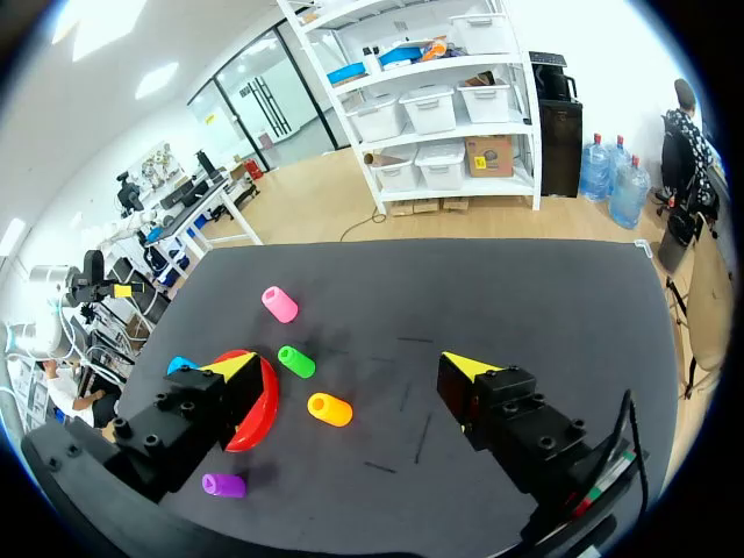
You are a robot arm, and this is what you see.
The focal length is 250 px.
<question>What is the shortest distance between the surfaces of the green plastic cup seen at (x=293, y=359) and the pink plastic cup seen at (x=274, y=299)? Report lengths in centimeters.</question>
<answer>Approx. 9.2 centimeters</answer>
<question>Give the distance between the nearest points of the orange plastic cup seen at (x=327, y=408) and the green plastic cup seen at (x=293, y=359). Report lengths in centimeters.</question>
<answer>Approx. 6.1 centimeters</answer>
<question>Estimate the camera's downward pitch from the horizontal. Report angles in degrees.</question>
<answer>Approx. 45°</answer>
